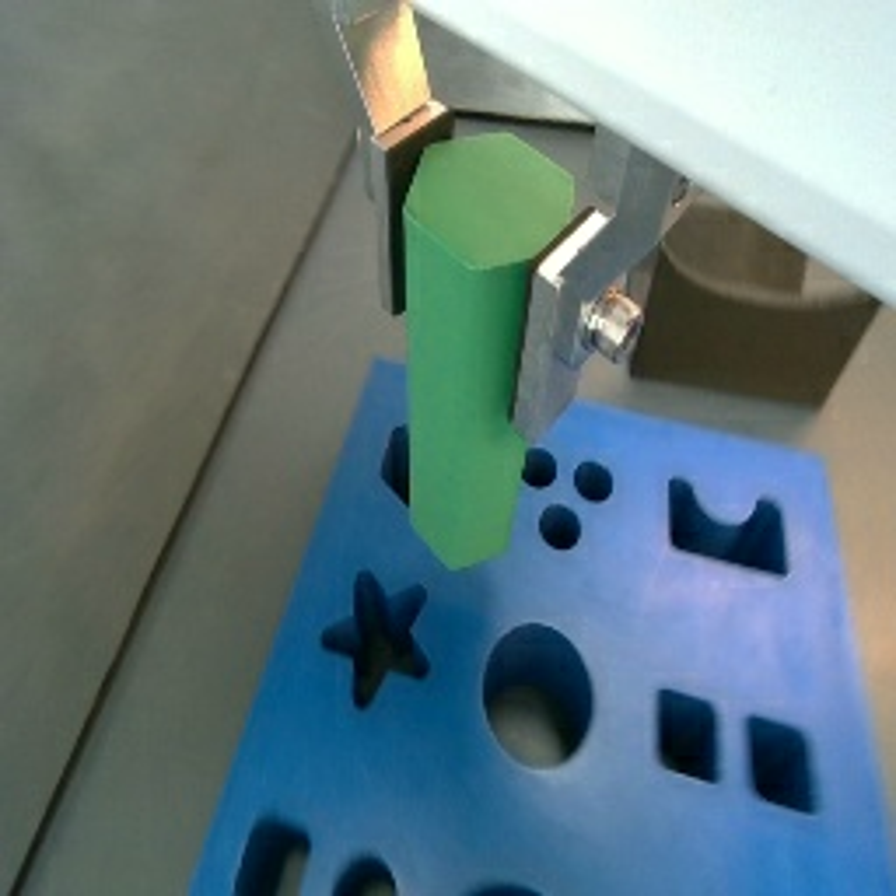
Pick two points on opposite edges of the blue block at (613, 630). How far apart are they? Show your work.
Real span ~ 23.1 cm
Edge pixels: (281, 630), (848, 630)
Apparent span = 848 - 281 = 567 px
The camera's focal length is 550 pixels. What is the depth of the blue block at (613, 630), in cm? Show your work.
Distance from the camera = focal length * real span / apparent span = 550 * 23.1 / 567 = 22.4 cm
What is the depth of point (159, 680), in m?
0.27
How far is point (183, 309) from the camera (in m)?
0.33
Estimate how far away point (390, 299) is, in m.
0.15
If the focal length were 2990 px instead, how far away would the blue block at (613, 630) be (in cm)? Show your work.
Distance from the camera = focal length * real span / apparent span = 2990 * 23.1 / 567 = 121.8 cm
